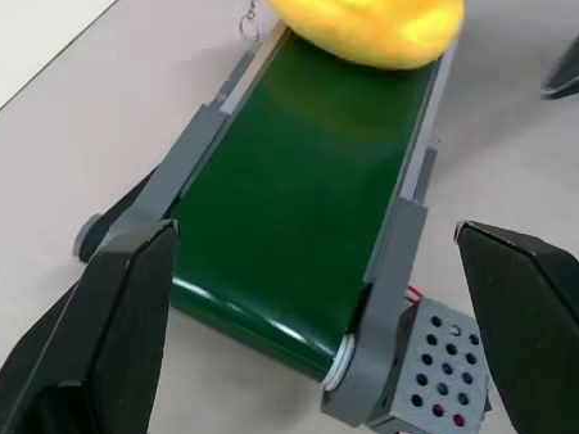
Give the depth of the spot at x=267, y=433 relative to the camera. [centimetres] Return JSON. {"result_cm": 22.0}
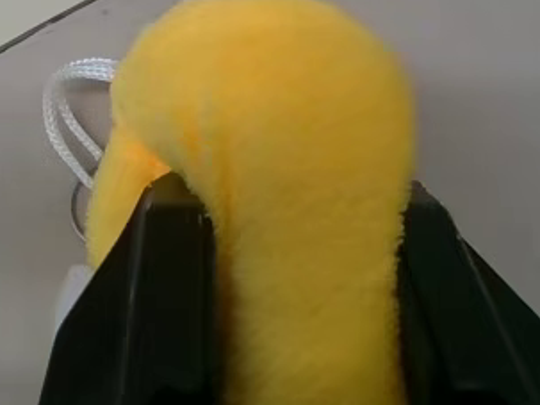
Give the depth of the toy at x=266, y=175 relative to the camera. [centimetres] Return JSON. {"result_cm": 7.5}
